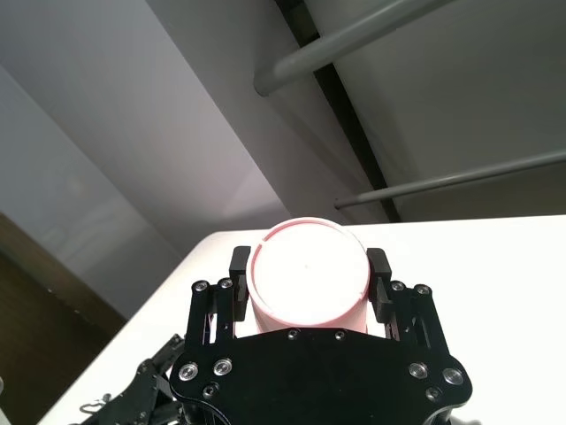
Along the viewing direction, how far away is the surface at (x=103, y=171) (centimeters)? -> 95.4
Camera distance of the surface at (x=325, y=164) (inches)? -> 35.0
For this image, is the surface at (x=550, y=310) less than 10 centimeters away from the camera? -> nope
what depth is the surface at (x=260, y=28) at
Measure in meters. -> 0.764
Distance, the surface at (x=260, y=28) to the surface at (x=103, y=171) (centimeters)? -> 56.5
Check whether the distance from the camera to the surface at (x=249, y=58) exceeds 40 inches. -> nope
